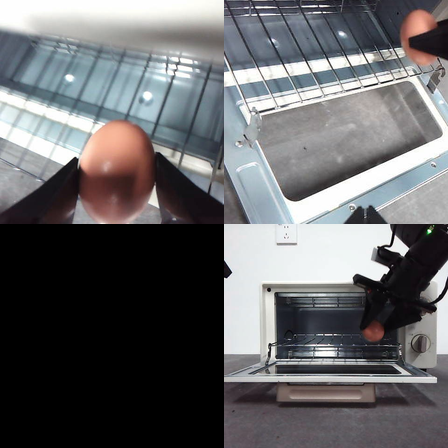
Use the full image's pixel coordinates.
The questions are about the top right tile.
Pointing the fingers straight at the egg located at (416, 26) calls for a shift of 5.1 cm right and 7.5 cm up.
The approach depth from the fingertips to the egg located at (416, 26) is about 22.4 cm.
